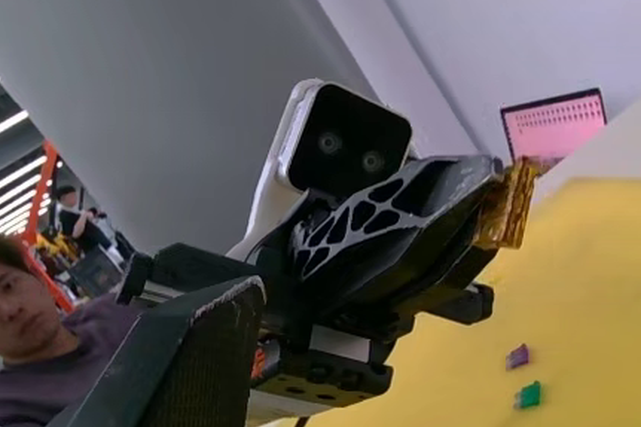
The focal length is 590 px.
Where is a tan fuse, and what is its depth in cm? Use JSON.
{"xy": [510, 206], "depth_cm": 11.6}
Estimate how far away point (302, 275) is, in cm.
16.4
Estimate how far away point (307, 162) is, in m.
0.20
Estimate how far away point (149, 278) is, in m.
0.15
